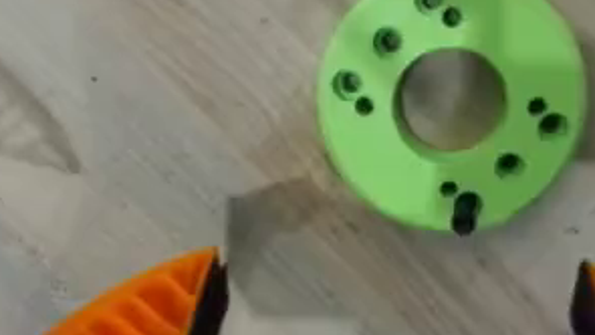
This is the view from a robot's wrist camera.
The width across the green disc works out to 8.7 centimeters.
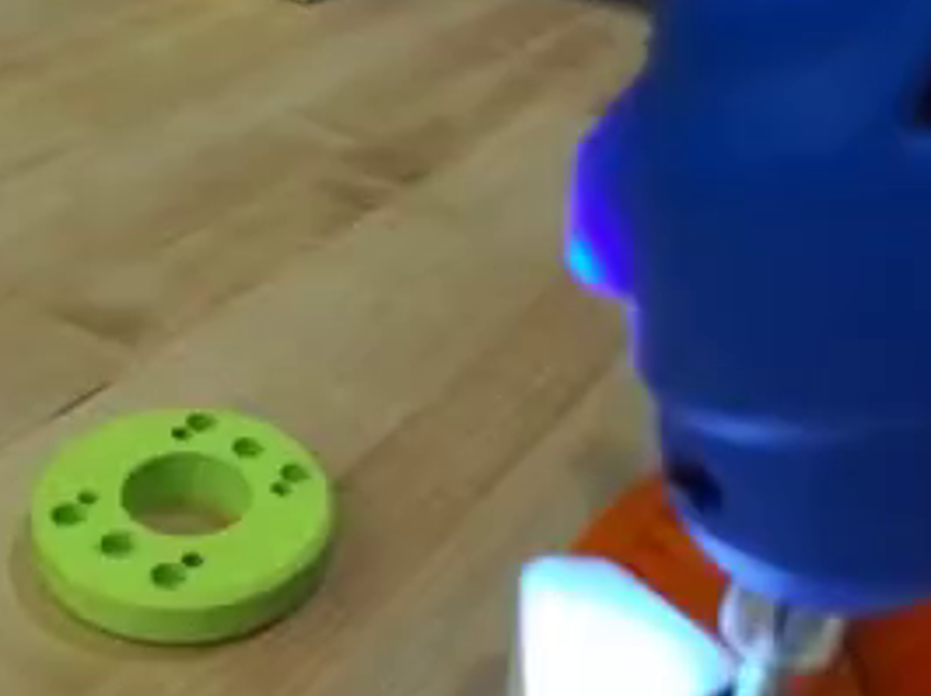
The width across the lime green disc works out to 8.5 centimeters.
